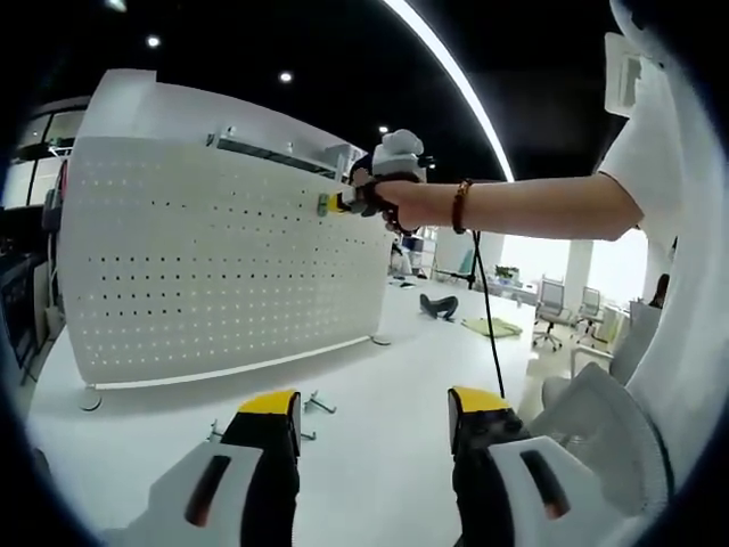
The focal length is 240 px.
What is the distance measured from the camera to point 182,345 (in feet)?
0.943

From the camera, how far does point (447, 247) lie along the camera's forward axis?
5189mm

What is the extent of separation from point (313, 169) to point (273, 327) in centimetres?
271.7

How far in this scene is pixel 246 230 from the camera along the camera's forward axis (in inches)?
13.53

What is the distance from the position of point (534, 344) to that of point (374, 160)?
12.269 feet

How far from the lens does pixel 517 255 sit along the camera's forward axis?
182.62 inches

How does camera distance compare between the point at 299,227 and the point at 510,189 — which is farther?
the point at 299,227

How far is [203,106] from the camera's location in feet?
5.428

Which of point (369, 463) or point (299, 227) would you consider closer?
point (369, 463)

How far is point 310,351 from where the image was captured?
505 mm

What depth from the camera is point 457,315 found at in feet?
3.504

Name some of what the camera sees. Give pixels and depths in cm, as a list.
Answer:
- white pegboard mounting plate (215, 263): 31.5 cm
- table (376, 376): 46.2 cm

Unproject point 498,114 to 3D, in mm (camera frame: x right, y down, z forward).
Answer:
(1679, -2154, 2278)

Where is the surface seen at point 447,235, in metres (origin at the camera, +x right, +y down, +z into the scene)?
(1.759, -1.000, 5.264)

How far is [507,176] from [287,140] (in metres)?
3.550

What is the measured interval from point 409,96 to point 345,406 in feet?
10.851

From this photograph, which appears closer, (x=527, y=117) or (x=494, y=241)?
(x=527, y=117)

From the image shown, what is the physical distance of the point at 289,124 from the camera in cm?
257.8
